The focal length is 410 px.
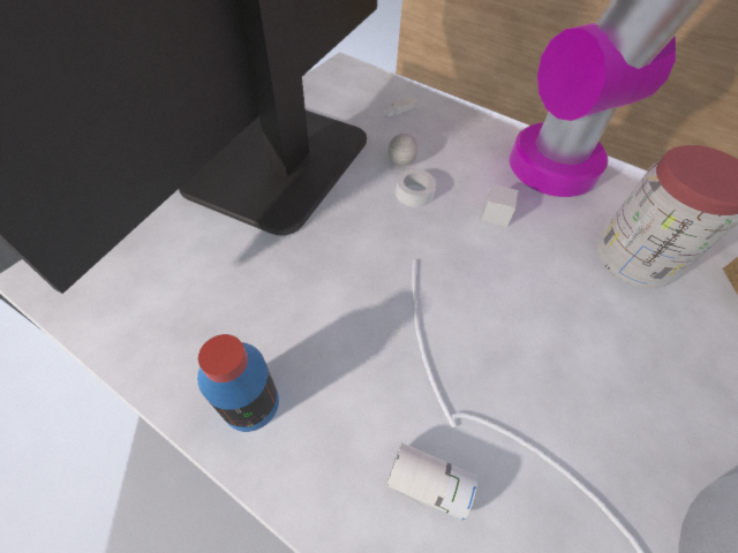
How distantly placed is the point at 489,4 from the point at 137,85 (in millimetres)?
680

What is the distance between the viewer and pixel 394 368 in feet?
1.251

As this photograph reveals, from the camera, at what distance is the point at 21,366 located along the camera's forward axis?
1001 mm

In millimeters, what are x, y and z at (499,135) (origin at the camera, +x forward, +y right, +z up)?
(595, 190, 205)

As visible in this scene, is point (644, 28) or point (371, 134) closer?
point (644, 28)

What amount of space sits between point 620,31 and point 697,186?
16.0cm

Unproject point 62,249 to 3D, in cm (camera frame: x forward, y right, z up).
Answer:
(30.1, -22.5, 2.0)

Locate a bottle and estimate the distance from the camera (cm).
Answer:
[236,383], 28.1 cm

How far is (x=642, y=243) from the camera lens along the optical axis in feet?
1.324

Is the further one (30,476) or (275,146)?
(30,476)

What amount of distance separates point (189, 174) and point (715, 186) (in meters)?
0.473

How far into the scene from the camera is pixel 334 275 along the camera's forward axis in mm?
439

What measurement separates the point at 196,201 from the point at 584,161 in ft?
1.564

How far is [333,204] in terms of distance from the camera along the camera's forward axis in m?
0.501

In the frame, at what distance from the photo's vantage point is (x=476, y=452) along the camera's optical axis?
0.341m

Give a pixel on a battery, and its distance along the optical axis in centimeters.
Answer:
(432, 482), 29.7 centimeters

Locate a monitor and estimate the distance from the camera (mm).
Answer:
(160,116), 336 mm

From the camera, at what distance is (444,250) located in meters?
0.466

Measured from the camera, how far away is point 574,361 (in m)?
0.392

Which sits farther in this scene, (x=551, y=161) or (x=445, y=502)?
(x=551, y=161)
